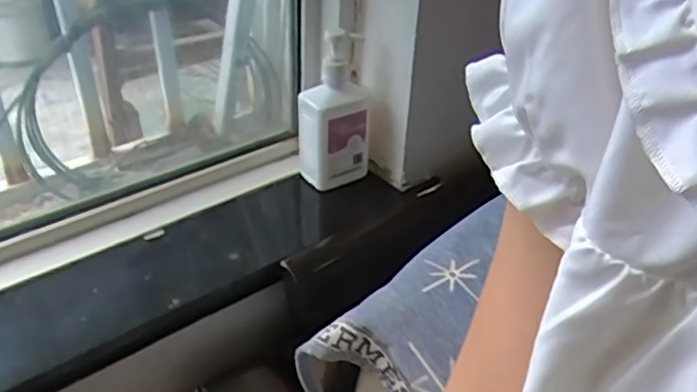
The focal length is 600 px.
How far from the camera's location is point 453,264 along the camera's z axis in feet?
1.63

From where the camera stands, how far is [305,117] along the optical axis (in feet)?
2.39

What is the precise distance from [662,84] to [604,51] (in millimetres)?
45

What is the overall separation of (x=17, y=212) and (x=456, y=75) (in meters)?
0.59

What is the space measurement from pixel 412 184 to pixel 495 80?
52.1cm

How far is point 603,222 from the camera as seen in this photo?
20.3 cm

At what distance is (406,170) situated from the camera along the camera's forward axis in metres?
0.77

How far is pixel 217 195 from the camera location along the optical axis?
2.461 ft

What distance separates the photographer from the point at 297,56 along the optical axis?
759mm

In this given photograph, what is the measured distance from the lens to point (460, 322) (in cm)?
45.4

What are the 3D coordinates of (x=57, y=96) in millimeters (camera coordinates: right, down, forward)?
(-1010, -344, 2090)

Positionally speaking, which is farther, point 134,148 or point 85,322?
point 134,148

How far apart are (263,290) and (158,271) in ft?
0.38

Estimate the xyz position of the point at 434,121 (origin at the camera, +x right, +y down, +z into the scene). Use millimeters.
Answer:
(104, -90, 732)

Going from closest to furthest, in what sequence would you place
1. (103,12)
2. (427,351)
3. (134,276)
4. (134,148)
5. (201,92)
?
(427,351) < (134,276) < (103,12) < (134,148) < (201,92)

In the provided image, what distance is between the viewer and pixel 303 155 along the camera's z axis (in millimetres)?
775

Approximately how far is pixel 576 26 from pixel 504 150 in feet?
0.22

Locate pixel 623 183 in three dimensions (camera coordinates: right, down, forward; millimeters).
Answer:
(91, -4, 198)

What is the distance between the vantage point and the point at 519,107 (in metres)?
0.23

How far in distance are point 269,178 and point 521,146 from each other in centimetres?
55.8

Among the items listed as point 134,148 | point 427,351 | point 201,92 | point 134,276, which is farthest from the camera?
point 201,92

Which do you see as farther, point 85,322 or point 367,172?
point 367,172
